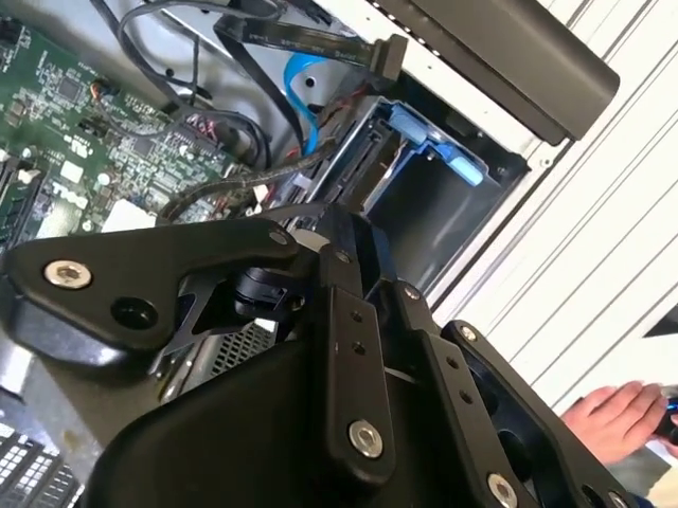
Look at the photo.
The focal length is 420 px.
Q: Please tell me the depth of the point at (36, 195) as seen from the camera.
A) 7 centimeters B) 67 centimeters C) 14 centimeters D) 31 centimeters
A: D
Q: Which one's nearer, the point at (547, 222) or the point at (71, 94)?
A) the point at (71, 94) B) the point at (547, 222)
A: A
Q: Estimate how far from the lens the point at (247, 218) is.
A) 11 centimeters B) 2 centimeters C) 4 centimeters D) 6 centimeters
A: A
Q: Which one is more in the foreground, the point at (143, 211) or the point at (623, 336)?
A) the point at (623, 336) B) the point at (143, 211)
A: B
Q: Please tell me the depth of the point at (458, 62) as seen from the camera.
A) 151 centimeters B) 15 centimeters C) 33 centimeters D) 71 centimeters
A: B
